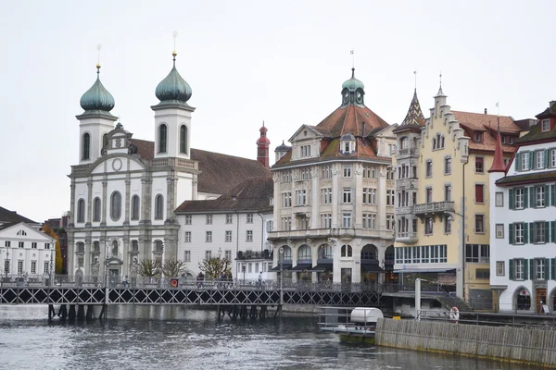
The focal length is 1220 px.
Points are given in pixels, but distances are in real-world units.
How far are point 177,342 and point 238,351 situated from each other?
26.0ft

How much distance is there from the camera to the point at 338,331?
7681 cm

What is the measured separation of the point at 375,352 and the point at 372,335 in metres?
5.64

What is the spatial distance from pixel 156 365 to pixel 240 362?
4.76m

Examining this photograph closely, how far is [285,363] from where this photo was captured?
64.1 m

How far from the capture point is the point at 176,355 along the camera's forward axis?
226 feet

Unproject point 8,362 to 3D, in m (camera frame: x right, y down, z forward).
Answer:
(-14.21, 9.37, 64.50)

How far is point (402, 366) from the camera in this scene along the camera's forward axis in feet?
202

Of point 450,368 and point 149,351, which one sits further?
point 149,351

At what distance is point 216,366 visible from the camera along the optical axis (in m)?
63.2

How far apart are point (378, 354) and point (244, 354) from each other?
7.68 metres

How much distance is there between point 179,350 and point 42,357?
8.95m

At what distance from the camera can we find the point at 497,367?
59.9 meters

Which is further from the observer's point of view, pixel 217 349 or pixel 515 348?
pixel 217 349

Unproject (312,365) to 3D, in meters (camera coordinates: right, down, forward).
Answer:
(1.79, 9.32, 62.88)

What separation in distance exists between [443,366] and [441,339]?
601 cm

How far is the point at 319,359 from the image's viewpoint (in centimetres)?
6631

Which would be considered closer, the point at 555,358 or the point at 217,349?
the point at 555,358

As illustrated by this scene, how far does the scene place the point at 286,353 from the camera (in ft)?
228

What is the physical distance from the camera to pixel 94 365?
206 ft

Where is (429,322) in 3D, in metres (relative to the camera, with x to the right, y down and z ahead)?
(8.59, 7.80, 69.25)
